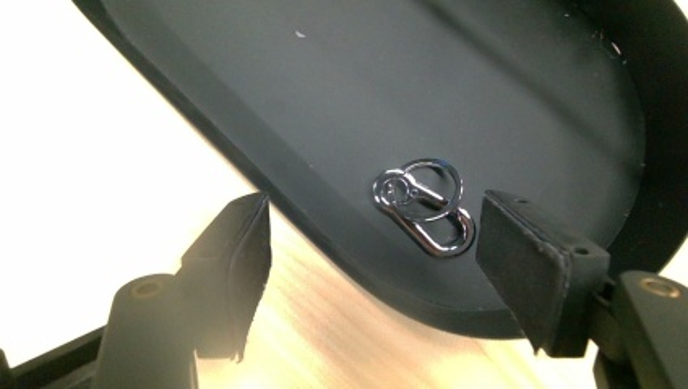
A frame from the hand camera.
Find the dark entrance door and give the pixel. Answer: Not found.
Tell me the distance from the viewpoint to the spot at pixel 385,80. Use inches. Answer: 6.3
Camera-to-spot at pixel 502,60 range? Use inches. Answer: 6.2
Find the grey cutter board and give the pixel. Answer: No grey cutter board in this image.
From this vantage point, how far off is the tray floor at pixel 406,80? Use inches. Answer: 6.2
